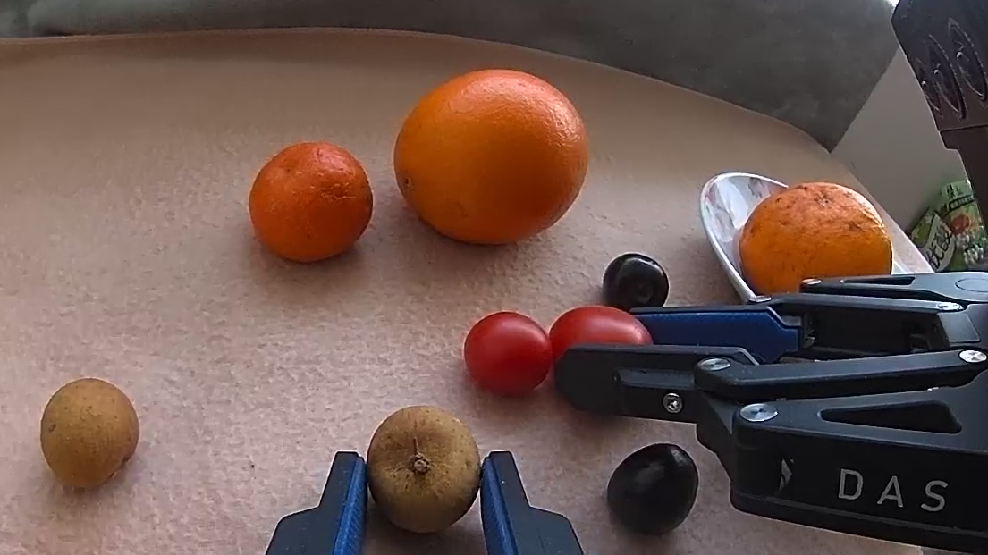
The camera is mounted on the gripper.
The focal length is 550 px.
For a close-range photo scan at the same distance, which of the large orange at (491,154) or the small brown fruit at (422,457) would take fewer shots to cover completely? The small brown fruit
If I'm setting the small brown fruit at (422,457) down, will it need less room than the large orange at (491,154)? Yes
